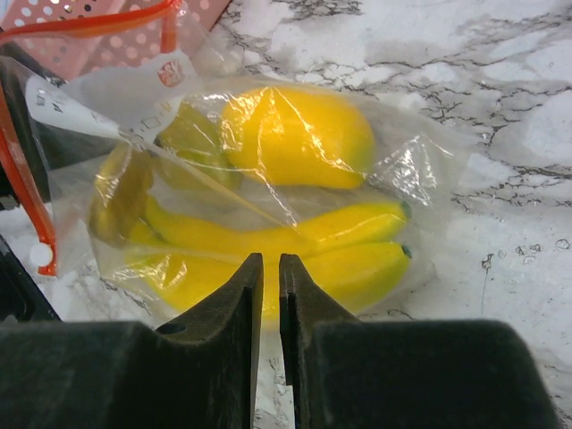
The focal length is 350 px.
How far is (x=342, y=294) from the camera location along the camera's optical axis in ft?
0.58

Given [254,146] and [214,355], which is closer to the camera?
[214,355]

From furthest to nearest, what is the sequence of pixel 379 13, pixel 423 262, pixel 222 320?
1. pixel 379 13
2. pixel 423 262
3. pixel 222 320

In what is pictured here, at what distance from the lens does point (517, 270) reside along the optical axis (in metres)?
0.19

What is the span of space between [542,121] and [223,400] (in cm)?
21.9

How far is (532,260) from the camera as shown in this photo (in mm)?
183

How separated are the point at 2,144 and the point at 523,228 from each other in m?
0.28

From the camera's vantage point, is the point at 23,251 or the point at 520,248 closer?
the point at 520,248

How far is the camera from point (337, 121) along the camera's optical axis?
7.76 inches

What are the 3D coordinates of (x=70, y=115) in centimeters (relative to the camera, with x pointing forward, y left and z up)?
(19.6, 12.3, 5.7)

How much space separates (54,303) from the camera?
0.38 metres

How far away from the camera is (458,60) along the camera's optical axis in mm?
223

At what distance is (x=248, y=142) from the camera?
21.6cm

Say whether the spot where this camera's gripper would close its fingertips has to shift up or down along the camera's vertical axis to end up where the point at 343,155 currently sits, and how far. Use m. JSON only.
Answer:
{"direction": "up", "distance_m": 0.051}

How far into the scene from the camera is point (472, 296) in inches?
7.60

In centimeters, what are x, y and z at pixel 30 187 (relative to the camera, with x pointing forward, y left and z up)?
(20.1, 14.8, 1.7)

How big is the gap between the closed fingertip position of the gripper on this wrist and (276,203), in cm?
9.1

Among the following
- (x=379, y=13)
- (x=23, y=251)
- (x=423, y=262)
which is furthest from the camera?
(x=23, y=251)

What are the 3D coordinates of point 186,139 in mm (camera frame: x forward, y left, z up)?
(229, 66, 50)

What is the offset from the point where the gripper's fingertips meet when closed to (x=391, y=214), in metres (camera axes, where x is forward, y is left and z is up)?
(0.043, -0.064, 0.019)

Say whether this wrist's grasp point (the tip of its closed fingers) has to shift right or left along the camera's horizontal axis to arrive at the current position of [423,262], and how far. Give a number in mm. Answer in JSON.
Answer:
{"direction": "right", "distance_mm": 87}

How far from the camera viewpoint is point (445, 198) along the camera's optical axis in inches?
8.27

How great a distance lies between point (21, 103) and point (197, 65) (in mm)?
184

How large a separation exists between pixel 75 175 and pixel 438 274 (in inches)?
8.84

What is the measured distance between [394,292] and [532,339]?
72 millimetres

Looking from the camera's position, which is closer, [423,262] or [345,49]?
[423,262]

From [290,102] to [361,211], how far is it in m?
0.07
